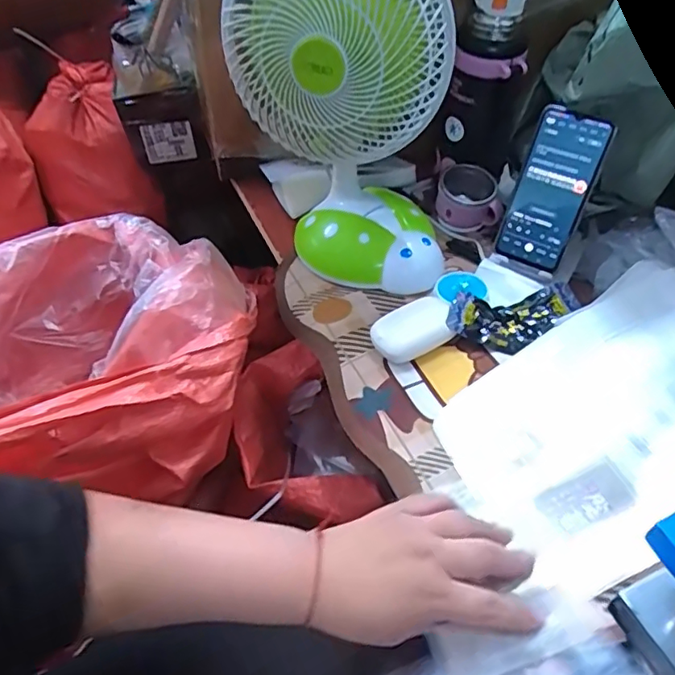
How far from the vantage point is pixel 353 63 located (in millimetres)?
492

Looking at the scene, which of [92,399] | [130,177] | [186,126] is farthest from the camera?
[130,177]

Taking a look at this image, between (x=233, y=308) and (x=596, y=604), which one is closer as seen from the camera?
(x=596, y=604)

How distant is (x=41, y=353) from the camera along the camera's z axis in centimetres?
63.5

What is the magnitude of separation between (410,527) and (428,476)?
3.16 inches

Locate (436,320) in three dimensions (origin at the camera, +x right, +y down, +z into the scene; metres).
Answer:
(0.099, -0.017, 0.572)

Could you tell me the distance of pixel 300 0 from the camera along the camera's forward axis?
1.534 ft

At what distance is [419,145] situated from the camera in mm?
763

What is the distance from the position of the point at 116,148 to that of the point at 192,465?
59.4 centimetres

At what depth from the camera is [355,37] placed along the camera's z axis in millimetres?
486

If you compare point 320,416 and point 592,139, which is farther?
point 320,416

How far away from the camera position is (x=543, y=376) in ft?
1.73

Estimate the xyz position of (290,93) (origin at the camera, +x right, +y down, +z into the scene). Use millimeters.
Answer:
(-45, -232, 542)

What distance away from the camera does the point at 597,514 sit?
0.44 metres

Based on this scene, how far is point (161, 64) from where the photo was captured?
0.77 metres

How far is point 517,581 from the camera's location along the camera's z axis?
0.42m

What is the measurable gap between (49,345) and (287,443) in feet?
0.99

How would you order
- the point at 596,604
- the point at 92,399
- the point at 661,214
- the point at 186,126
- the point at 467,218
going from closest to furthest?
the point at 596,604, the point at 92,399, the point at 661,214, the point at 467,218, the point at 186,126

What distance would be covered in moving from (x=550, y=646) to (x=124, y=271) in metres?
0.52

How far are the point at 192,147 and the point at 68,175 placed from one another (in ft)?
0.87

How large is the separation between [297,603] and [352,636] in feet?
0.15

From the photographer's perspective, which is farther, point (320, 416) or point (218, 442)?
point (320, 416)

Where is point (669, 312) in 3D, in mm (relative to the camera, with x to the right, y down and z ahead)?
(305, -23, 524)
